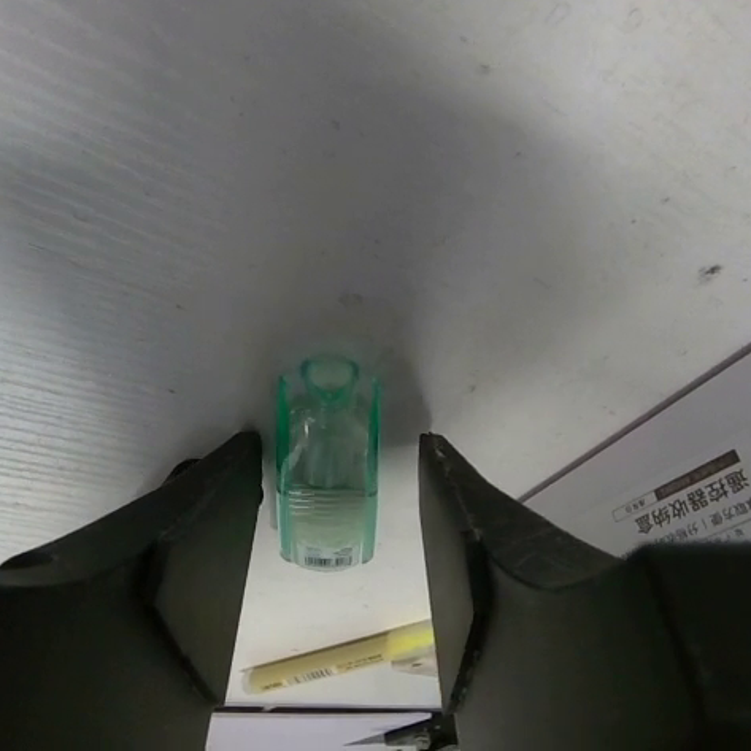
The real-world width of the mint-green marker is close to 2.3cm.
The camera sees the mint-green marker at a depth of 13.6cm.
